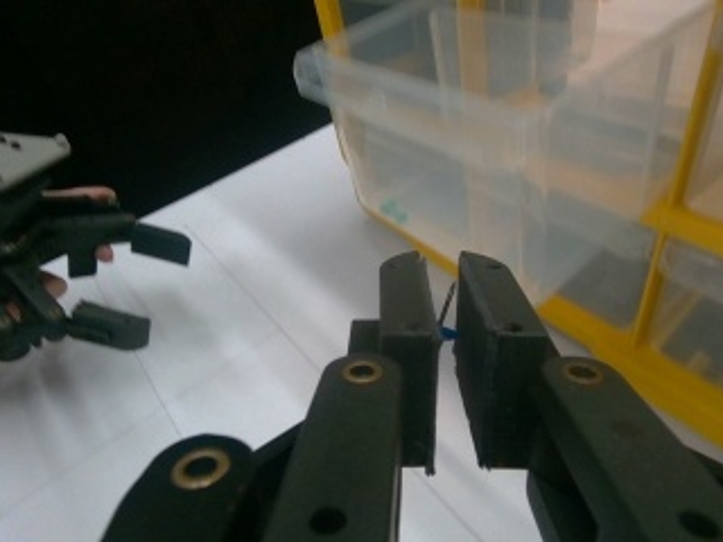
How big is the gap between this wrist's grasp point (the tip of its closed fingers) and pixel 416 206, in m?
0.102

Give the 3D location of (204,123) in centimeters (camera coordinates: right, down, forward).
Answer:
(-38.2, -36.3, 123.0)

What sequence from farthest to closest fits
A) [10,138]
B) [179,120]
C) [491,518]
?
1. [179,120]
2. [10,138]
3. [491,518]

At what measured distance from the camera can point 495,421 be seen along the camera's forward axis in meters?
0.078

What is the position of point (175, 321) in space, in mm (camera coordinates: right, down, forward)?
(-145, 40, 396)

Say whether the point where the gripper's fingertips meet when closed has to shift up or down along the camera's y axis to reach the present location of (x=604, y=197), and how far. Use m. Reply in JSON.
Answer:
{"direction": "up", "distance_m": 0.033}

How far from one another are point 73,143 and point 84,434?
0.975m

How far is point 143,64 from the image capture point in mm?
1106

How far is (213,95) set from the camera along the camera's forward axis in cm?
121.0

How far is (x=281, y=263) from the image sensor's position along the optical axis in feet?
1.390

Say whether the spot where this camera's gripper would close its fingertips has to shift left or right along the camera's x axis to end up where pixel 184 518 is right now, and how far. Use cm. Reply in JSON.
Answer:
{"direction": "left", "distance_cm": 3.5}

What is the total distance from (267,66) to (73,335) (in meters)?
1.093

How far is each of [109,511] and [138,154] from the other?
1061mm

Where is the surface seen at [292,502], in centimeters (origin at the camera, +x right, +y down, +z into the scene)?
(-0.7, 2.3, 5.0)

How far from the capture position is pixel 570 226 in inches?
6.52

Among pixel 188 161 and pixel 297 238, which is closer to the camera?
pixel 297 238

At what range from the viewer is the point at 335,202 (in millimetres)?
474

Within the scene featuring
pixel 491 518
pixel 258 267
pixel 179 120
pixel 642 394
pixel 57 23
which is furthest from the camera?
pixel 179 120

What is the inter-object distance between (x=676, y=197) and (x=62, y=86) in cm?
119.3

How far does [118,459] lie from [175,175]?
1053mm

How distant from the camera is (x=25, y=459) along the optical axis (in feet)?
1.079

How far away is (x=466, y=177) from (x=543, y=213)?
1.17 inches

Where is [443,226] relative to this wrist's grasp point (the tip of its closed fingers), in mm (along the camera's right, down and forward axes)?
(17, -24, 88)

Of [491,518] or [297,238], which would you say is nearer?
[491,518]

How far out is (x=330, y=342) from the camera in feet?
1.140

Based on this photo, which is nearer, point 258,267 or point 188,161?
point 258,267

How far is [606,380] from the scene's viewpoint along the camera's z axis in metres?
0.067
